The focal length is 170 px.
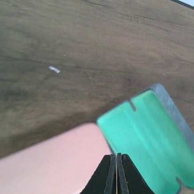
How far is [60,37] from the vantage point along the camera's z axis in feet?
0.92

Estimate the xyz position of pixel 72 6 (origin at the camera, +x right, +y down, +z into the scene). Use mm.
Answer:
(-42, -157, 307)

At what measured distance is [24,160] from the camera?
18.3cm

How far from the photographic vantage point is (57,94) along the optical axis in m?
0.25

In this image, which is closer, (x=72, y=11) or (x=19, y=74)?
(x=19, y=74)

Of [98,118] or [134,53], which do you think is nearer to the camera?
[98,118]

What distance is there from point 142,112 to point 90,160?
4.15 inches

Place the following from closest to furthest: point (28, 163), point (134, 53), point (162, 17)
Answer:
point (28, 163), point (134, 53), point (162, 17)

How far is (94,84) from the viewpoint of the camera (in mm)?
274

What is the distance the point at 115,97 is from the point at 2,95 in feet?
0.51

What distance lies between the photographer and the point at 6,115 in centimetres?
22.0

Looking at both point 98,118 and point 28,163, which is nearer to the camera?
point 28,163

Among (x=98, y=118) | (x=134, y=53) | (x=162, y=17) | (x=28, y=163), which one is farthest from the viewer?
(x=162, y=17)

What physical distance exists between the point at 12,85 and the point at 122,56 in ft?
0.60

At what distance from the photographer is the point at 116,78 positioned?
11.45 inches

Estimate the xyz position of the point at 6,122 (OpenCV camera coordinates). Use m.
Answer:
(-0.107, 0.031, 0.218)

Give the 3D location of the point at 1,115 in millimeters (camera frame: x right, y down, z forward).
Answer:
(-113, 23, 218)

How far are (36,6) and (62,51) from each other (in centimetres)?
8.2

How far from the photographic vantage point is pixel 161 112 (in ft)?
0.70

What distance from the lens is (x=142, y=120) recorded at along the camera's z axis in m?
0.26

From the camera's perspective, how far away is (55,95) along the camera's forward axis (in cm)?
24.8

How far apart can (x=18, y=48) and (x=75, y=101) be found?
106mm

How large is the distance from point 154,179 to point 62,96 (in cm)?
18.7
